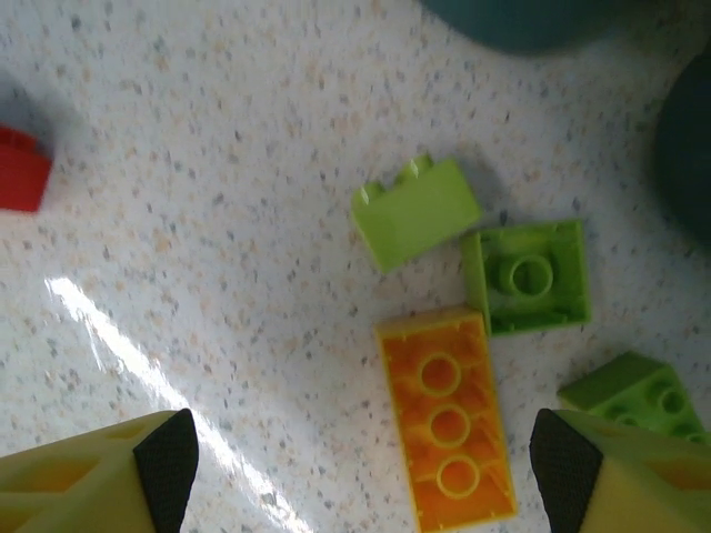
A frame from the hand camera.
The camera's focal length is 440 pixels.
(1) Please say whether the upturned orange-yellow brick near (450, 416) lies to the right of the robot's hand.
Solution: yes
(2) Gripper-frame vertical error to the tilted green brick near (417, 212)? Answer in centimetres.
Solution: up: 3.5 centimetres
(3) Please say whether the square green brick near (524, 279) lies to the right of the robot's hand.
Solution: yes
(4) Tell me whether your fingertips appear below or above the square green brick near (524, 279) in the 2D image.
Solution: below
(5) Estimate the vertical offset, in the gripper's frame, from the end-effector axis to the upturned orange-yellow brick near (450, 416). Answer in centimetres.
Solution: down: 2.5 centimetres
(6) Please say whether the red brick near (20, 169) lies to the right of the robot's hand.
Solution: no
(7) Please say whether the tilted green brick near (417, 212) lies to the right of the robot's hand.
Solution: yes
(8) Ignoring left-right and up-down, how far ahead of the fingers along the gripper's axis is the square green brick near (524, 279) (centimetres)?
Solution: 5.0 centimetres
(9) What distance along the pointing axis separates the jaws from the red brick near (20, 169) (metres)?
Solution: 0.061 metres
